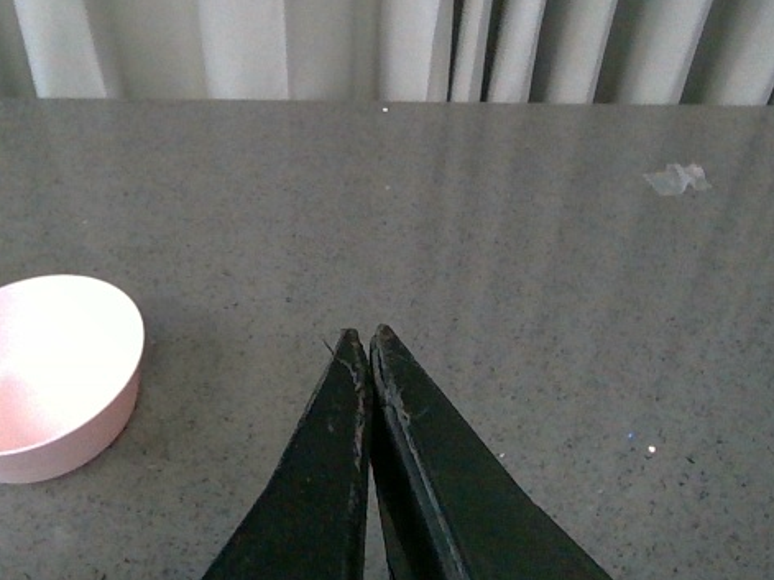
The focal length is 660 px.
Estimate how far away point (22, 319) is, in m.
0.39
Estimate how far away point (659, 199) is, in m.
0.54
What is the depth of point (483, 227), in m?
0.50
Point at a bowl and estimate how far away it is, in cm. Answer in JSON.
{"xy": [23, 383], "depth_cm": 37.3}
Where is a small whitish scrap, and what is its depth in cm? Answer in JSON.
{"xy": [677, 178], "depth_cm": 56.4}
